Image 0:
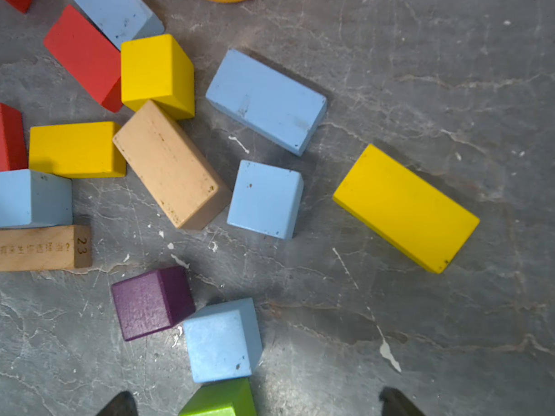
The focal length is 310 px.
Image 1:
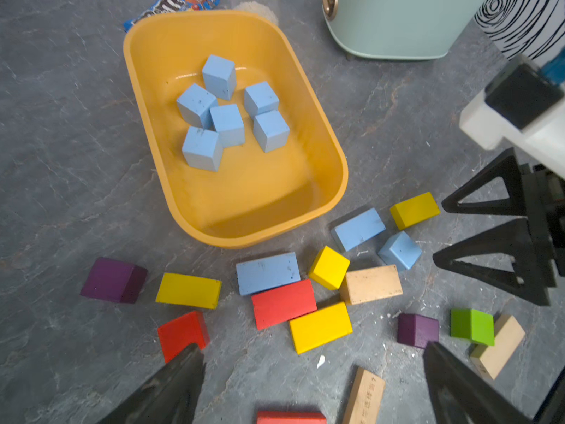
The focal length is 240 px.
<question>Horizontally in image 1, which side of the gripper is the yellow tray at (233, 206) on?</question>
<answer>Left.</answer>
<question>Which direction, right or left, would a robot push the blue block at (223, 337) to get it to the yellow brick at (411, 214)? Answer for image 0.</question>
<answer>Right.</answer>
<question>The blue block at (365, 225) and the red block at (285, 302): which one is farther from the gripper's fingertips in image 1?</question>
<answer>The blue block.</answer>
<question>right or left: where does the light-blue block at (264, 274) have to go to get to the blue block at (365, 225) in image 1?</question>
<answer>Right.</answer>
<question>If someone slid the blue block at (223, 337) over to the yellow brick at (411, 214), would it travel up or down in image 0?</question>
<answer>Up.</answer>
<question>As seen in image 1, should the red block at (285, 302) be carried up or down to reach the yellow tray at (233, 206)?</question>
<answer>Up.</answer>
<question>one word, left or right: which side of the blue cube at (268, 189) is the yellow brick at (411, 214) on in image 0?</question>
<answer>Right.</answer>
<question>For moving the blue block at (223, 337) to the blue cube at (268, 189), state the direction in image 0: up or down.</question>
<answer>Up.</answer>
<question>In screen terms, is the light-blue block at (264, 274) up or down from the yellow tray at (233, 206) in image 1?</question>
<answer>Down.</answer>
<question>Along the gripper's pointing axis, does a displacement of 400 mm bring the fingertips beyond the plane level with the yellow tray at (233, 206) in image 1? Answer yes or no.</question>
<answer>Yes.</answer>
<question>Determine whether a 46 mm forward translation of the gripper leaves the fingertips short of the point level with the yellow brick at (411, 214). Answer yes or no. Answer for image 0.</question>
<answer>Yes.</answer>
